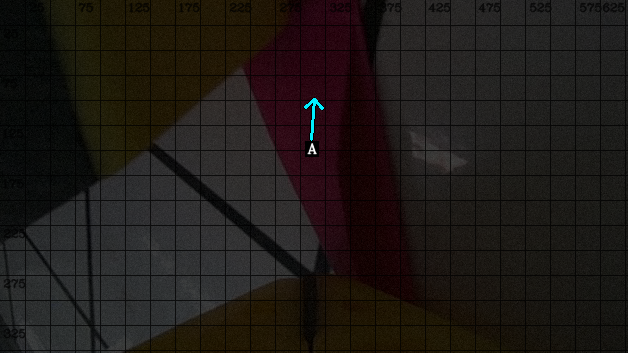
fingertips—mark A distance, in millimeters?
35
